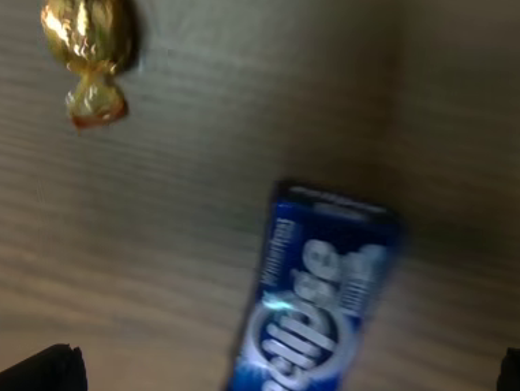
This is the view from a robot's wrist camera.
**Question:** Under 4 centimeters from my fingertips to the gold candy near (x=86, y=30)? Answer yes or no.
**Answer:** No

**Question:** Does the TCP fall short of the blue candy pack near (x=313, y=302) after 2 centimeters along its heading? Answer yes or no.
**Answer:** Yes

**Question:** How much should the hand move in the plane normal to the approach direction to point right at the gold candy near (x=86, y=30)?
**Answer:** Left: 5.7 centimeters / up: 6.0 centimeters

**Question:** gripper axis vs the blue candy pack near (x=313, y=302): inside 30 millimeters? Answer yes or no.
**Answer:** Yes

